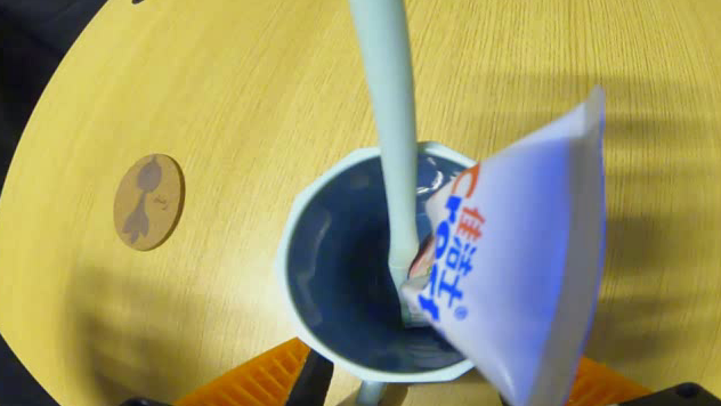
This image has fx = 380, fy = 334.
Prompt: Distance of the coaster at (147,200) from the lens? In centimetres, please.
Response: ~25.0 centimetres

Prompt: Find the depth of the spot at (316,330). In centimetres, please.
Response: ~10.2 centimetres

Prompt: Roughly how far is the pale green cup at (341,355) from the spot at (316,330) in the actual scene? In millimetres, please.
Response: ~11 millimetres

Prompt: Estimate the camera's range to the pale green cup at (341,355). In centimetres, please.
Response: ~9.7 centimetres

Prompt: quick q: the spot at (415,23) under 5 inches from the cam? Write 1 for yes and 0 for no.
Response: 0

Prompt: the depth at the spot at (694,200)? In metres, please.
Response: ~0.150 metres

